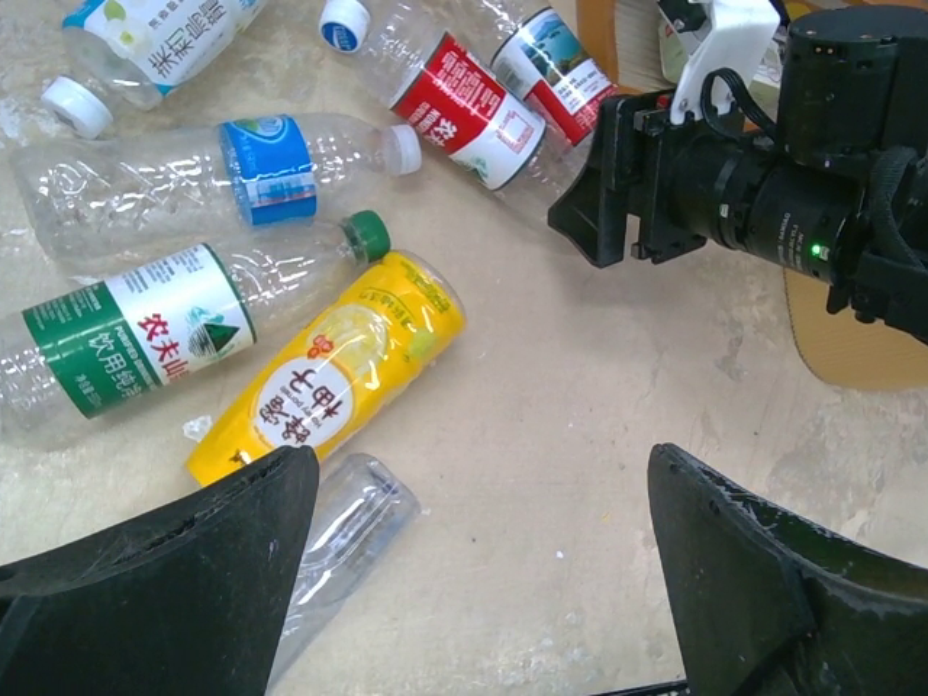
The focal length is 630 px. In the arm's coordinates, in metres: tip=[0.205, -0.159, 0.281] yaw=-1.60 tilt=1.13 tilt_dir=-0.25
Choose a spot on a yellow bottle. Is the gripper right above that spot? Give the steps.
Yellow bottle: at (386, 329)
Spot straight below the gripper: (312, 486)
Gap right in the picture ≈ 0.024 m
Gap up in the picture ≈ 0.086 m
Picture right, in the arm's axes = (cos(yaw), sin(yaw)) = (cos(-1.60), sin(-1.60)) = (-0.029, -1.000)
Picture up, in the arm's axes = (-sin(yaw), cos(yaw)) = (1.000, -0.029)
Move = gap right × picture right + gap up × picture up = 0.024 × (-0.029, -1.000) + 0.086 × (1.000, -0.029) = (0.085, -0.026) m
Goal = tip + move = (0.205, -0.159) + (0.085, -0.026) = (0.290, -0.185) m
Distance to move = √(0.085² + (-0.026)²) = 0.089 m
Lined up (within 0.02 m)? 0.089 ≥ 0.02, so no
